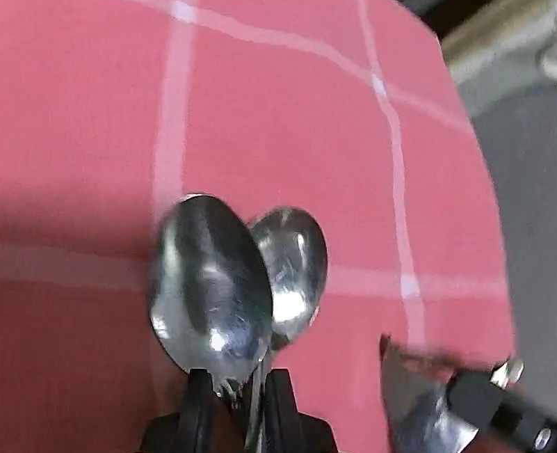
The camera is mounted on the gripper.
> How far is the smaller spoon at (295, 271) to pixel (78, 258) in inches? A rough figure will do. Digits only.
3
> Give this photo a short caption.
Two metal spoons over a pink checked cloth
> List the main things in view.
Spoons, checked cloth, black gripper parts, dark and metallic item
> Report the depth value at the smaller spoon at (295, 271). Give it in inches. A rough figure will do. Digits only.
6
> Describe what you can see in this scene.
Two shiny metal spoons overlap, with black gripper parts around their handles at the bottom of the view. Beneath them is a reddish-pink cloth with a pattern of pale crossing lines. Another dark and metallic item is partly visible in the lower right corner, and a grey area lies beyond the cloth's edge.
